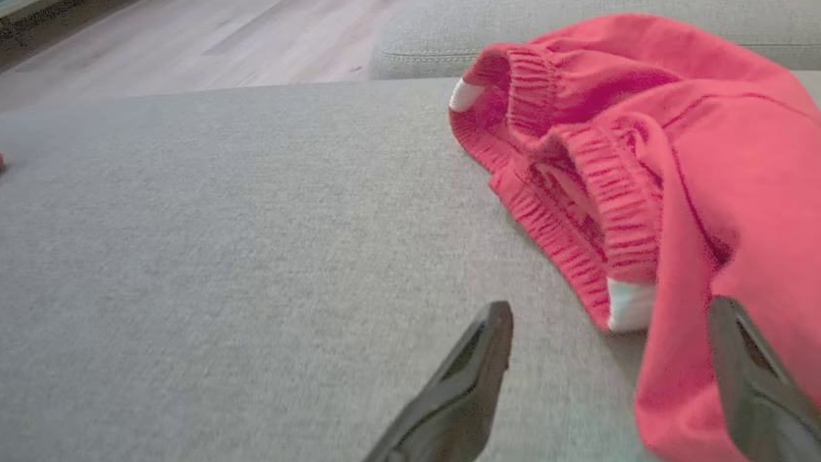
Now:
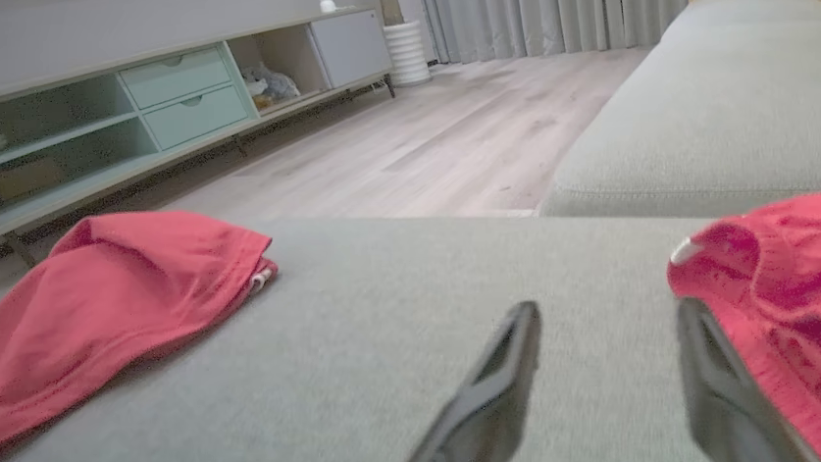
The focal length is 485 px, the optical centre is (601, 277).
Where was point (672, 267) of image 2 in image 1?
[455, 115]
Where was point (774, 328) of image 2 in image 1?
[532, 162]
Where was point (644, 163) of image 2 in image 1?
[477, 19]
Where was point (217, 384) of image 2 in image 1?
out of view
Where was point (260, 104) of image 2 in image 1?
out of view
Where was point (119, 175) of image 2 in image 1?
out of view
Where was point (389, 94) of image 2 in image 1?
out of view
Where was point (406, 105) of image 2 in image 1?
out of view
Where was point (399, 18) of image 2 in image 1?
out of view
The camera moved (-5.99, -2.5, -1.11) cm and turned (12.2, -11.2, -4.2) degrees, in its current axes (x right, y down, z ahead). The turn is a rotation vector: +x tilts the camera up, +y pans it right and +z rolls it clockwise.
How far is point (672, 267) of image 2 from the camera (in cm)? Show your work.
Match in image 1: (455, 115)
Lens distortion: small
Corrected for the turn = (455, 115) rotated by (-12.2, 11.2, 4.2) degrees = (566, 222)
Shift in x = 566 - 672 = -106 px
Pixels from centre = 566 - 601 = -35 px
Depth = (focal length · move right - pixels from centre · move ahead) / shift = (485 · (-5.99) - (-35) · (-1.11)) / (-106) = (-2905.15 - 38.85) / (-106) = -2944 / (-106) = 27.8 cm
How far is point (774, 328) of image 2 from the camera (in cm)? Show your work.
Match in image 1: (532, 162)
Lens distortion: small
Corrected for the turn = (532, 162) rotated by (-12.2, 11.2, 4.2) degrees = (633, 267)
Shift in x = 633 - 774 = -141 px
Pixels from centre = 633 - 601 = 32 px
Depth = (focal length · move right - pixels from centre · move ahead) / shift = (485 · (-5.99) - 32 · (-1.11)) / (-141) = (-2905.15 - (-35.52)) / (-141) = -2869.63 / (-141) = 20.4 cm
